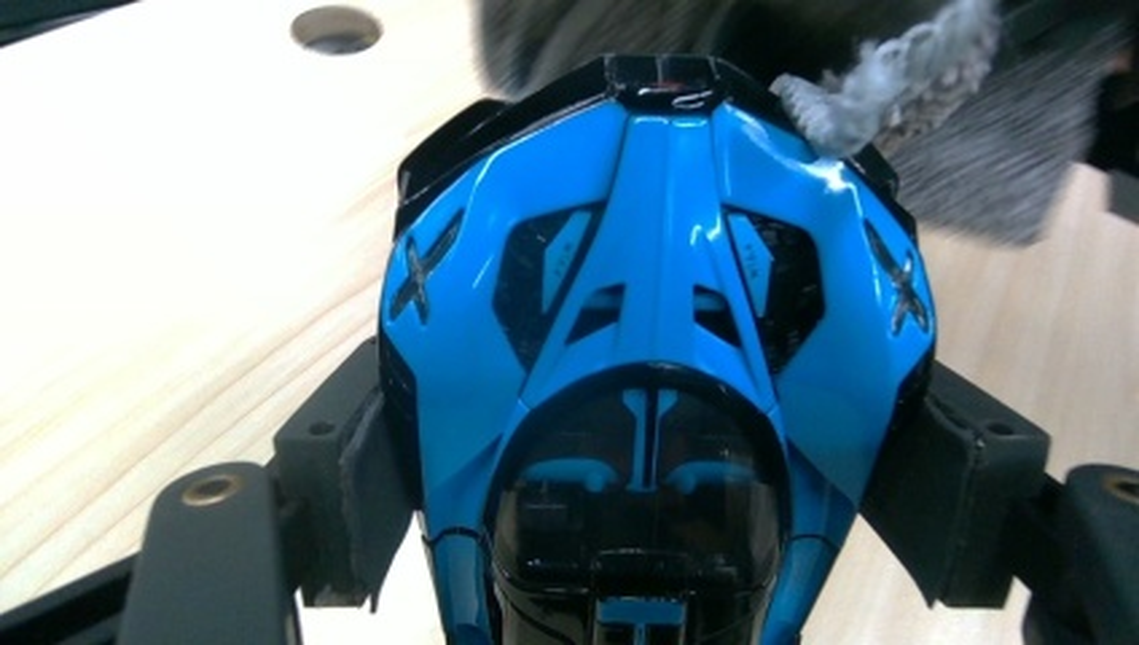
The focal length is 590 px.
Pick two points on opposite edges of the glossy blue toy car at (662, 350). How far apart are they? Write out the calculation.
Actual size ≈ 6.6 cm
Edge pixels: (382, 350), (930, 350)
Size in the image = 930 − 382 = 548 px
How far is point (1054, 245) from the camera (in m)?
0.324
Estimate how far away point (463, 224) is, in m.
0.065
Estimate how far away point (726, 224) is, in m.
0.064
